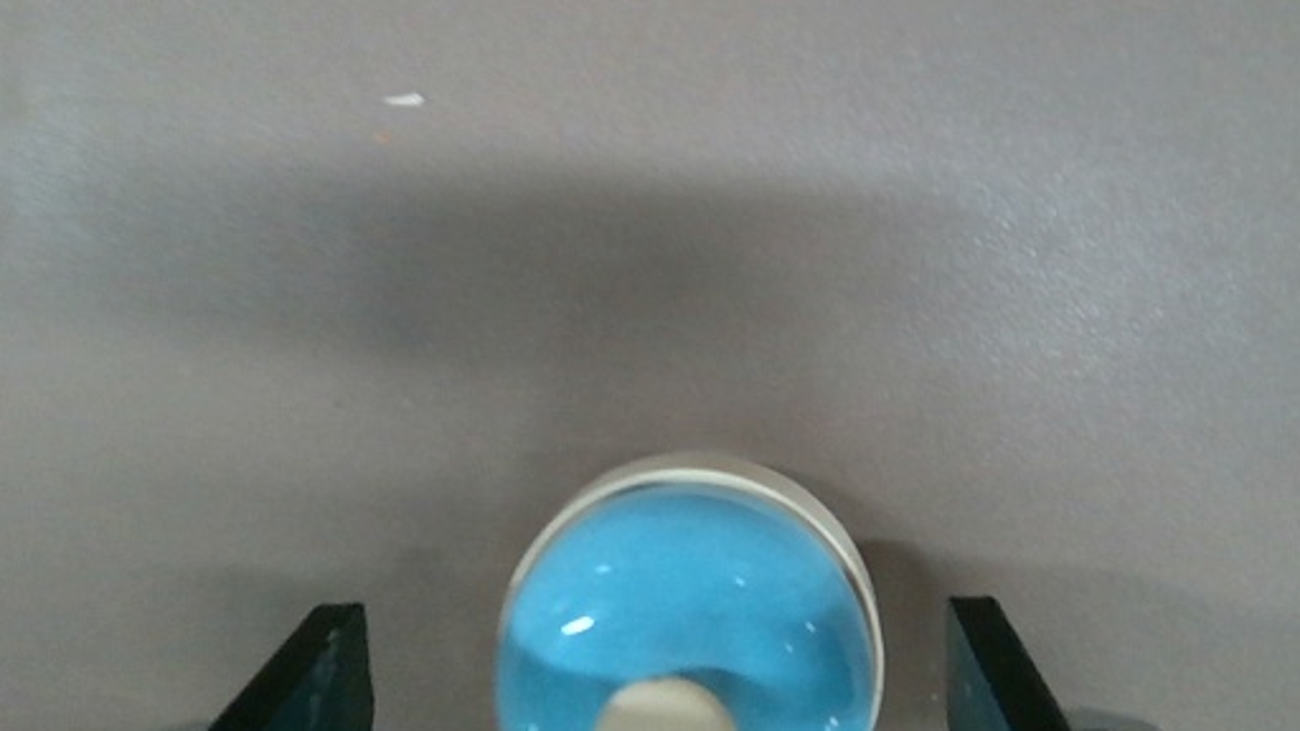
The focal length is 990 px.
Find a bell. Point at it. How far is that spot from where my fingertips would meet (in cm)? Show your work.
Where the fingertips would meet: at (657, 617), depth ≈ 16.4 cm
Bell: at (689, 686), depth ≈ 13.4 cm
Ahead = object depth − fingertip depth = 13.4 − 16.4 = -3.0 cm
Right of the fingertips ≈ 0.6 cm
Down from the fingertips ≈ -0.2 cm
Distance = √(ahead² + right² + down²) = √((-3.0)² + 0.6² + (-0.2)²) = 3.1 cm
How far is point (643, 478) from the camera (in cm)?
16.0
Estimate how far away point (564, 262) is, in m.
0.171
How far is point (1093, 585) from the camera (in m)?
0.165
